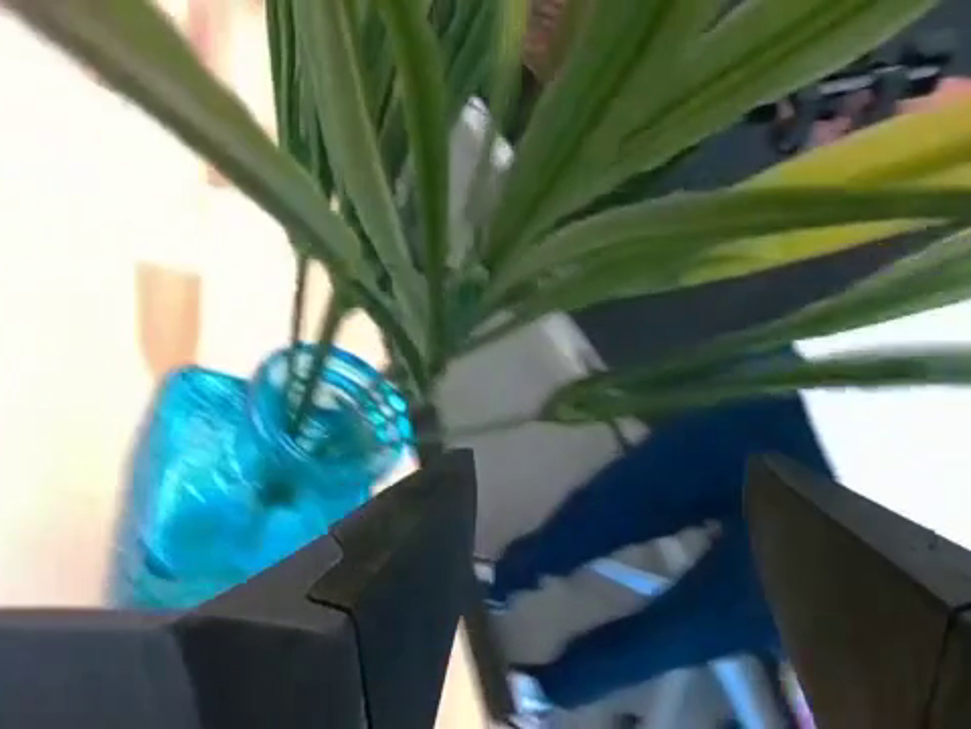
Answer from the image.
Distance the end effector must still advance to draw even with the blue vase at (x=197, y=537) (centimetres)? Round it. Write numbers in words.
six centimetres
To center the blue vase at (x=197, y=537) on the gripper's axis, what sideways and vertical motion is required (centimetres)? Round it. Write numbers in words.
twelve centimetres left, then five centimetres down
